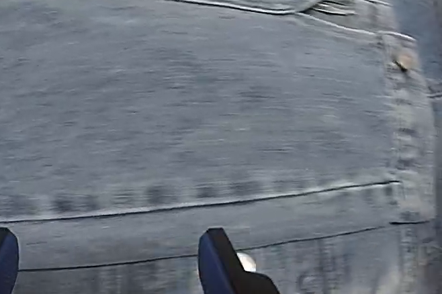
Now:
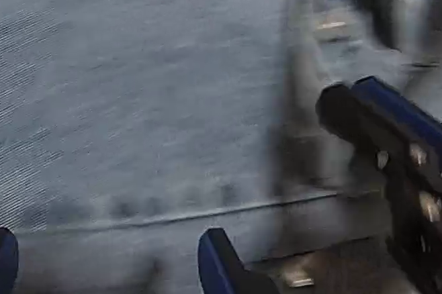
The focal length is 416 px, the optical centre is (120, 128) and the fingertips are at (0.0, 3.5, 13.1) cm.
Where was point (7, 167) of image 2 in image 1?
out of view
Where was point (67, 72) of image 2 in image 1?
[26, 97]
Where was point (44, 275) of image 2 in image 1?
[39, 266]
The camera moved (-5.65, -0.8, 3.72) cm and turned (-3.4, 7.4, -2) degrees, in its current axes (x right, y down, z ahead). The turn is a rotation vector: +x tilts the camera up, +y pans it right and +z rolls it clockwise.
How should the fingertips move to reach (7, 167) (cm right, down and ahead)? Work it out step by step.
Same point in image 1: out of view, so can't triangulate
Depth ≈ 15.8 cm
Right of the camera = (x - centre x) · depth / focal length = (7 - 120) · 15.8 / 416 = -4.3 cm
Down from the camera = (y - centre y) · depth / focal length = (167 - 128) · 15.8 / 416 = 1.5 cm
Offset = (right, down, depth) - fingertips = (-4.3, 1.5, 15.8) - (0.0, 3.5, 13.1) = (-4.3, -2.0, 2.7) cm
Is that point where the fingertips would close? no
